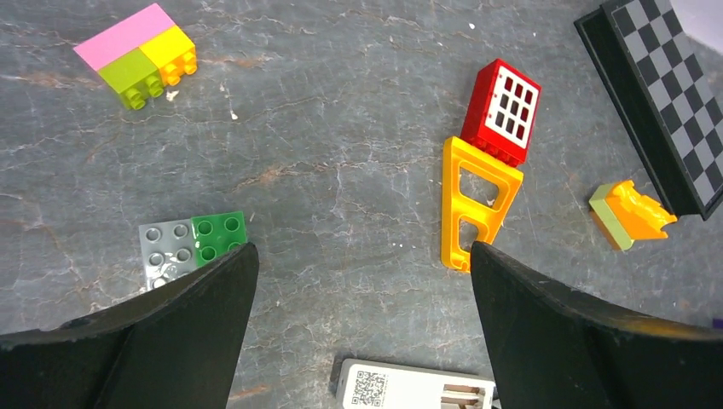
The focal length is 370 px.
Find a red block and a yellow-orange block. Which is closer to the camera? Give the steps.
Red block: at (498, 125), depth ≈ 36.9 cm
Yellow-orange block: at (169, 50), depth ≈ 25.9 cm
Compare the depths: 25.9 < 36.9
Closer: yellow-orange block
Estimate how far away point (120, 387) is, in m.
0.066
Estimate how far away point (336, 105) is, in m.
0.339
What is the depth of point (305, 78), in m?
0.331
